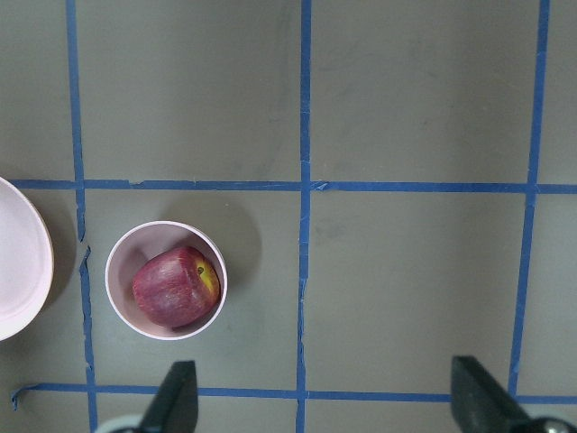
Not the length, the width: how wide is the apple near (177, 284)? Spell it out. Eight centimetres
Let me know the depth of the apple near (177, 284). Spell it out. Thirty-nine centimetres
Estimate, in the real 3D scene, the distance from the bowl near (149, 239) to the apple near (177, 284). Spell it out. Eight centimetres
